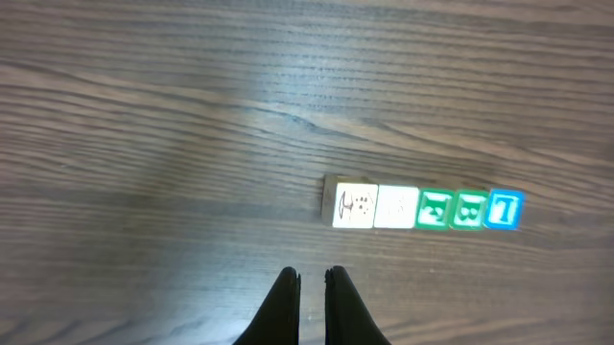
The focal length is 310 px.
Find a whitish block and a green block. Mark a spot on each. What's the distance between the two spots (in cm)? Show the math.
Whitish block: pixel (397, 197), depth ≈ 21.4 cm
Green block: pixel (436, 197), depth ≈ 22.1 cm
Difference in the image plane ≈ 2.9 cm
Depth difference = 22.1 - 21.4 = 0.7 cm
Distance = √(difference in the image plane² + depth difference²) = √(2.9² + 0.7²) = 3.0 cm
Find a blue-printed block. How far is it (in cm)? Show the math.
Pixel: (506, 202)
Edges: (500, 229), (509, 190)
Span in pixels = √((509 - 500)² + (229 - 190)²) = 40 px
Physical span ≈ 3.1 cm
Distance = focal length · physical span / span in pixels = 310 · 3.1 / 40 = 24.0 cm
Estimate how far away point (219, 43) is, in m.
0.200
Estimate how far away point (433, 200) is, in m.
0.221
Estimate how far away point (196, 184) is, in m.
0.212
